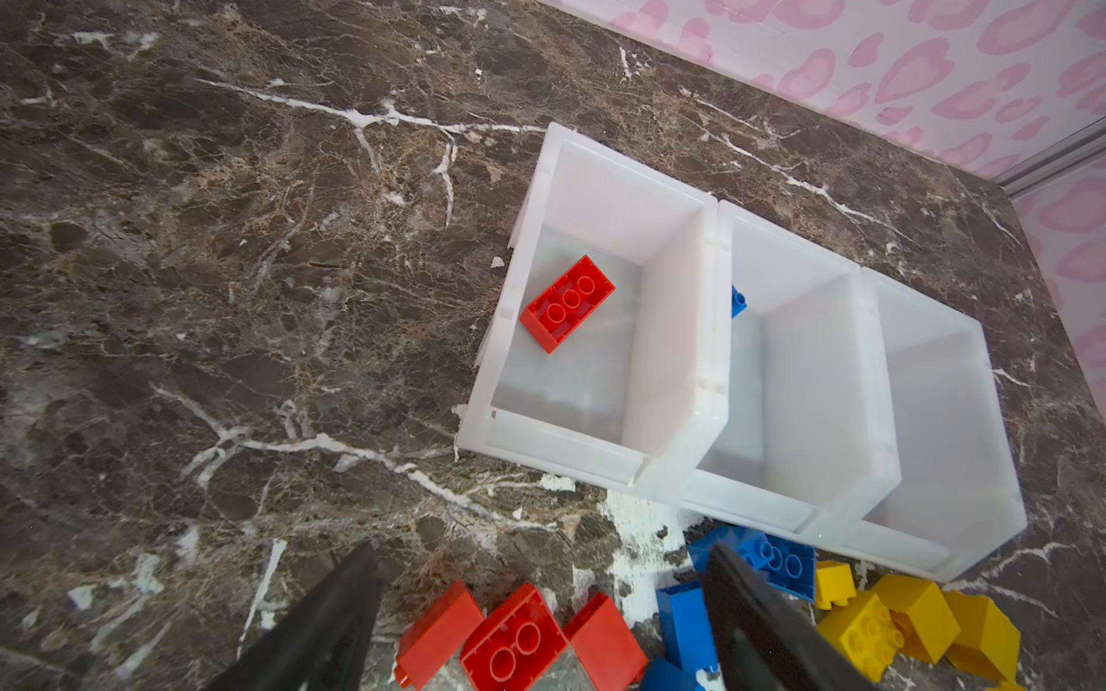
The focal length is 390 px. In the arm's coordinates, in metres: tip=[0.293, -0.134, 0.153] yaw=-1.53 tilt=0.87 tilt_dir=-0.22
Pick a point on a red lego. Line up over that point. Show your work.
Red lego: at (555, 315)
Where the gripper would land: (458, 532)
Gap right in the picture ≈ 0.053 m
Gap up in the picture ≈ 0.126 m
Picture right, in the arm's axes = (cos(yaw), sin(yaw)) = (cos(-1.53), sin(-1.53)) = (0.041, -0.999)
Picture up, in the arm's axes = (-sin(yaw), cos(yaw)) = (0.999, 0.041)
Move = gap right × picture right + gap up × picture up = 0.053 × (0.041, -0.999) + 0.126 × (0.999, 0.041) = (0.128, -0.048) m
Goal = tip + move = (0.293, -0.134) + (0.128, -0.048) = (0.421, -0.182) m
Length of the move = √(0.128² + (-0.048)²) = 0.137 m
Lined up before moving (within 0.02 m)? 0.137 ≥ 0.02, so no
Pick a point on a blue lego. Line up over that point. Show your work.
Blue lego: at (685, 625)
Where the gripper would land: (458, 532)
Gap right in the picture ≈ 0.134 m
Gap up in the picture ≈ -0.050 m
Picture right, in the arm's axes = (cos(yaw), sin(yaw)) = (cos(-1.53), sin(-1.53)) = (0.041, -0.999)
Picture up, in the arm's axes = (-sin(yaw), cos(yaw)) = (0.999, 0.041)
Move = gap right × picture right + gap up × picture up = 0.134 × (0.041, -0.999) + (-0.050) × (0.999, 0.041) = (-0.044, -0.136) m
Goal = tip + move = (0.293, -0.134) + (-0.044, -0.136) = (0.249, -0.270) m
Length of the move = √((-0.044)² + (-0.136)²) = 0.143 m
Lined up before moving (within 0.02 m)? 0.143 ≥ 0.02, so no
